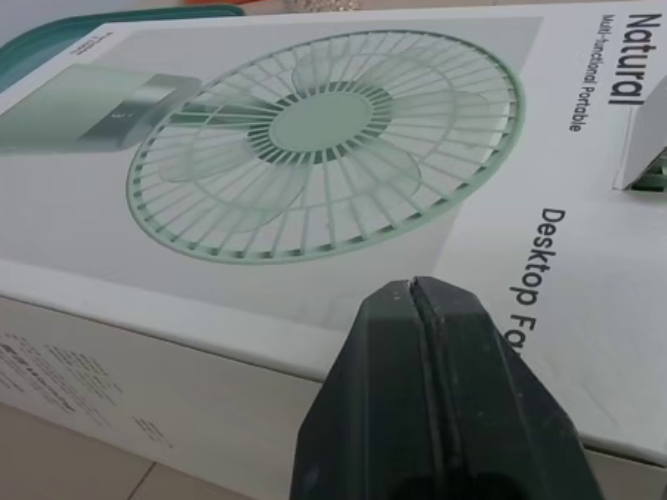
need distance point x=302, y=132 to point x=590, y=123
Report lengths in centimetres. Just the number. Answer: 7.7
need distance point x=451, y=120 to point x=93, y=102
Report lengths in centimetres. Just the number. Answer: 13.2
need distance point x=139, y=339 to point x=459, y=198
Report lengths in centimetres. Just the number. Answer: 7.6
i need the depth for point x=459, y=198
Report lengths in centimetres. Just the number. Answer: 13.2
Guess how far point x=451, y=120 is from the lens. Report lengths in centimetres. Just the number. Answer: 15.3
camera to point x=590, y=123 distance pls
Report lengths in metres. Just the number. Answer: 0.141
